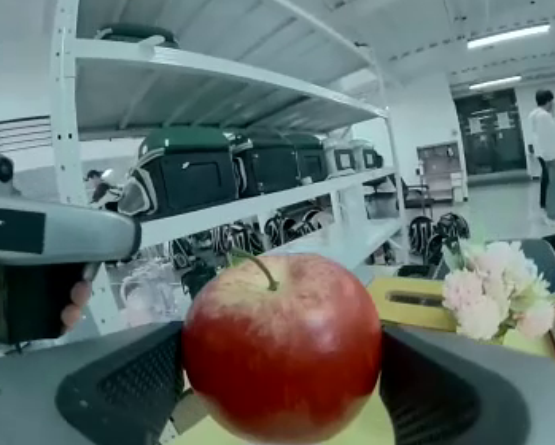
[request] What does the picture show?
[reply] A gripper holds a red apple up close in a bright indoor workspace, with white metal shelving holding dark cases behind it, pale pink flowers to the right and a person standing at the far right.
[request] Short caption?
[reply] Gripper holding a piece of fruit
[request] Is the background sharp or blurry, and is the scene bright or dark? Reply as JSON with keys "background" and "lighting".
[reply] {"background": "blurry", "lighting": "bright"}
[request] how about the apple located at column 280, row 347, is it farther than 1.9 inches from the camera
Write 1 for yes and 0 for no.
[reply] 1
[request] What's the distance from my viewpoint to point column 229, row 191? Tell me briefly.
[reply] That's 28.2 inches.
